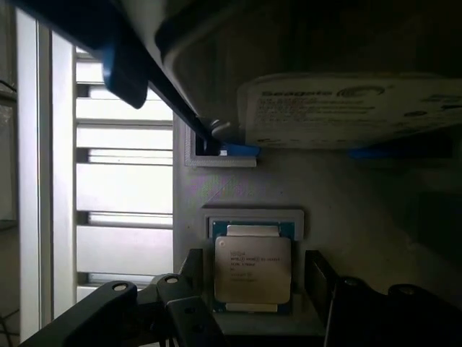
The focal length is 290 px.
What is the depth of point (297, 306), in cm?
15.8
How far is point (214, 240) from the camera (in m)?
0.160
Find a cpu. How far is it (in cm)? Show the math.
Pixel: (253, 269)
Edges: (251, 311), (253, 225)
Span in pixels = sqrt((253 - 251)**2 + (311 - 225)**2) = 86 px
Actual span ~ 4.8 cm
Distance = focal length * actual span / span in pixels = 290 * 4.8 / 86 = 16.2 cm
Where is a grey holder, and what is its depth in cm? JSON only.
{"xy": [253, 217], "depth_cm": 15.9}
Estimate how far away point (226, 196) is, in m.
0.166
